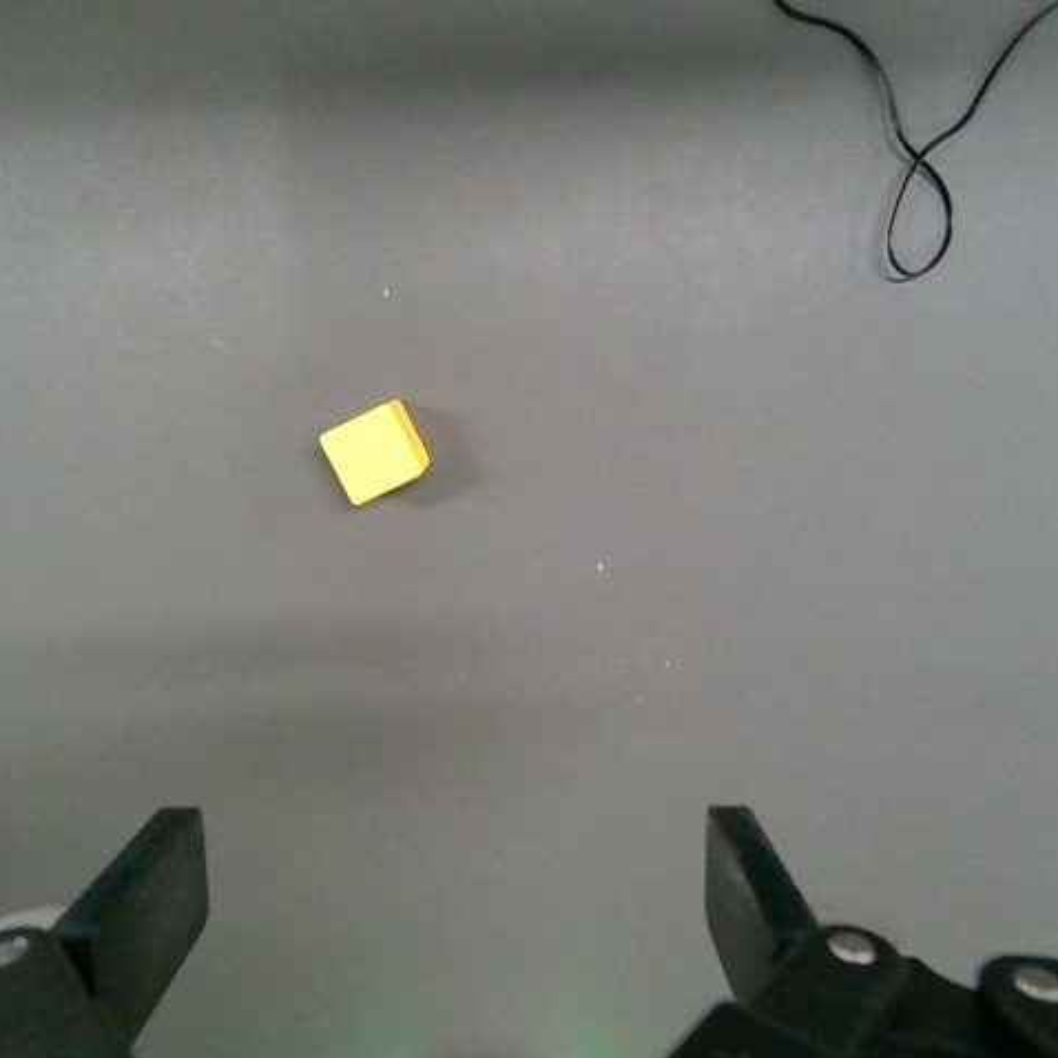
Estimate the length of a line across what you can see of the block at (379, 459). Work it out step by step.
True size ≈ 5.1 cm
Edges: (358, 416), (395, 490)
Size in pixels = √((395 − 358)² + (490 − 416)²) = 83 px
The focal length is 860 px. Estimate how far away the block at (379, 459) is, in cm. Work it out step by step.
Depth = focal length × true size ÷ size in pixels = 860 × 5.1 ÷ 83 = 52.8 cm
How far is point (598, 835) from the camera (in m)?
0.641
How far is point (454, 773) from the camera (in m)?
0.635
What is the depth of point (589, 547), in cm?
59.7
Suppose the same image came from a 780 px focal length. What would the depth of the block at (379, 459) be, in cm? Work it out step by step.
Depth = focal length × true size ÷ size in pixels = 780 × 5.1 ÷ 83 = 47.9 cm
